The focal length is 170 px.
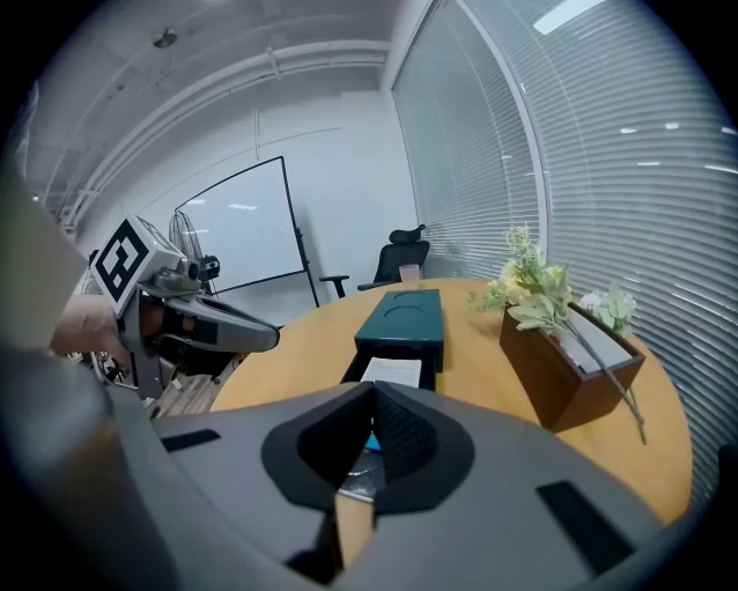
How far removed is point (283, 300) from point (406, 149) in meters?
1.852

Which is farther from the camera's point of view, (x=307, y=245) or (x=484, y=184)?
(x=307, y=245)

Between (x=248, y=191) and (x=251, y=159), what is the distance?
2.097 ft

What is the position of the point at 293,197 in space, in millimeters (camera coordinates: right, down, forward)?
(-712, -921, 1430)

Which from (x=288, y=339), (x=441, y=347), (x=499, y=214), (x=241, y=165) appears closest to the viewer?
(x=441, y=347)

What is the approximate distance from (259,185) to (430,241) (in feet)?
4.554

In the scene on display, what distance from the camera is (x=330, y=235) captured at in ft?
5.131

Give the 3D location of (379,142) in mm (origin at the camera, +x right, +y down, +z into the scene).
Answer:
(95, -1401, 1287)

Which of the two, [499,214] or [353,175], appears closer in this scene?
[499,214]

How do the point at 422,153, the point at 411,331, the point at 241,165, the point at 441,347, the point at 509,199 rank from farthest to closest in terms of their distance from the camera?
the point at 241,165 > the point at 422,153 > the point at 509,199 > the point at 411,331 > the point at 441,347

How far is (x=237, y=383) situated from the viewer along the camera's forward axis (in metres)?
0.302

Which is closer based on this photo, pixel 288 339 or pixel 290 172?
pixel 288 339

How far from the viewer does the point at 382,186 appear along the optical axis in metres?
1.419

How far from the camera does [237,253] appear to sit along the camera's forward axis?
1.203m

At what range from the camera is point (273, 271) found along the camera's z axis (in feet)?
4.133

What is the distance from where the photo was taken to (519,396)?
0.180 meters

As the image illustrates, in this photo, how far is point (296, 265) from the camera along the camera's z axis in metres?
1.253

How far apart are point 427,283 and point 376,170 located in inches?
49.97

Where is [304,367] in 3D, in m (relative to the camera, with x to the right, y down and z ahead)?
(-0.136, 0.151, 0.340)

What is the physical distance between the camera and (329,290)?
5.776 ft

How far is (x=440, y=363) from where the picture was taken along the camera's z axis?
261 mm

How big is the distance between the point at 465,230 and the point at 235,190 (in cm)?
166.6

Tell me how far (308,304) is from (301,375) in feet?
4.968
